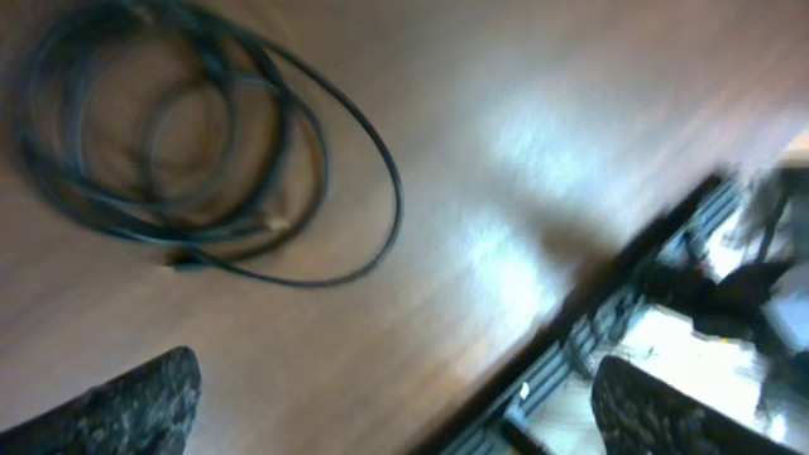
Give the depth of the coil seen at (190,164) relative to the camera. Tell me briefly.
Close to 28.4 cm.

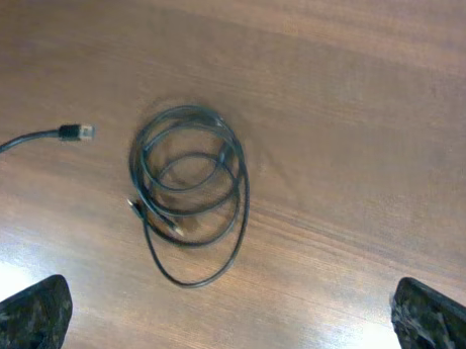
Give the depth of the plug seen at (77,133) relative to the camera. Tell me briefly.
Close to 46.2 cm.

